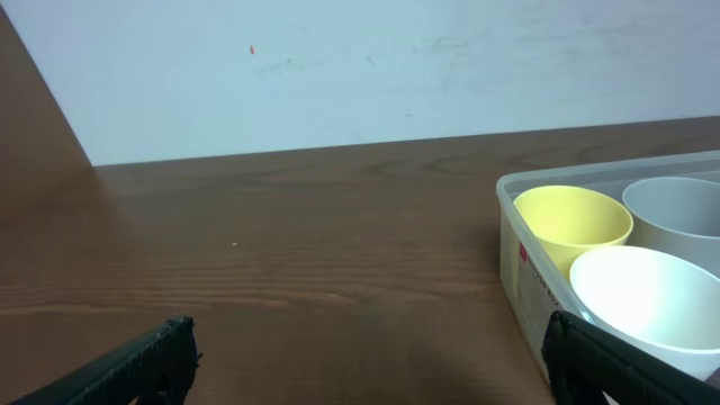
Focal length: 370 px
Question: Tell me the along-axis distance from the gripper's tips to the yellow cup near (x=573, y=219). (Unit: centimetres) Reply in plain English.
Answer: Moving straight along its axis, the tool tip reaches the level of the yellow cup near (x=573, y=219) after 17.6 cm.

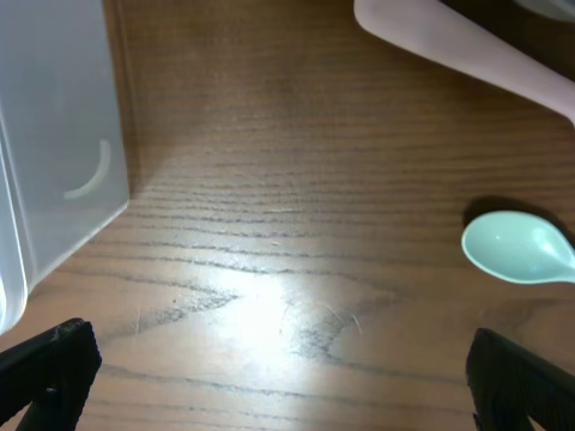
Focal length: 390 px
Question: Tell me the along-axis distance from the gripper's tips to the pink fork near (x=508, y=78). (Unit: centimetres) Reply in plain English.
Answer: Moving straight along its axis, the tool tip reaches the level of the pink fork near (x=508, y=78) after 9.9 cm.

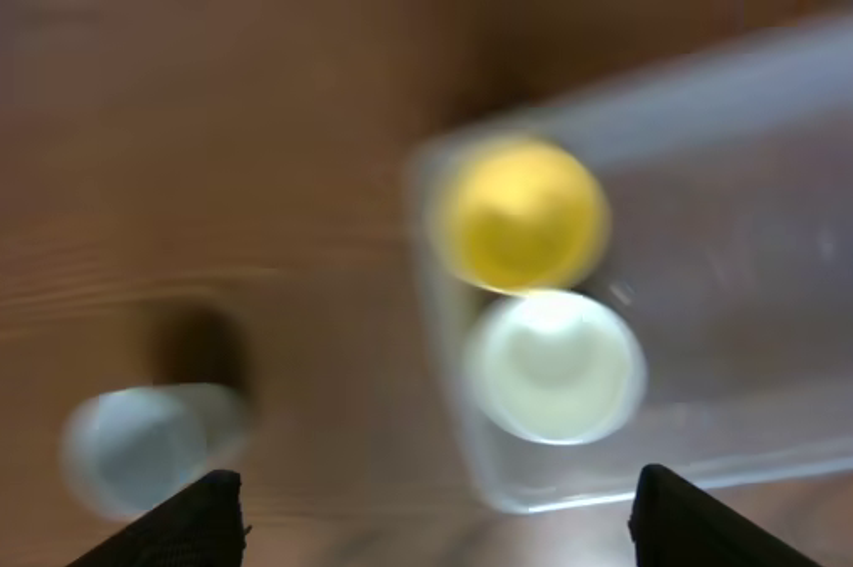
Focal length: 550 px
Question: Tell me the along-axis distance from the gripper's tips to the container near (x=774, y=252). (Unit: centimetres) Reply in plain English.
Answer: Moving straight along its axis, the tool tip reaches the level of the container near (x=774, y=252) after 24.5 cm.

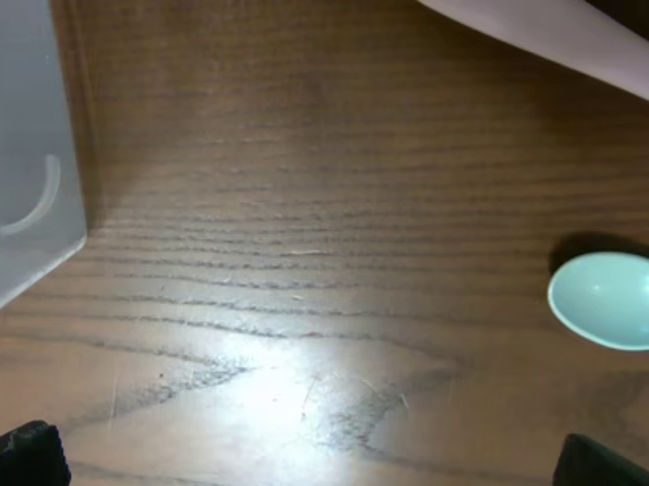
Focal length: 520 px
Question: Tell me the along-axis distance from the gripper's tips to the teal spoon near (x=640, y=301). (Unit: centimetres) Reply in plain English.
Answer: Moving straight along its axis, the tool tip reaches the level of the teal spoon near (x=640, y=301) after 8.7 cm.

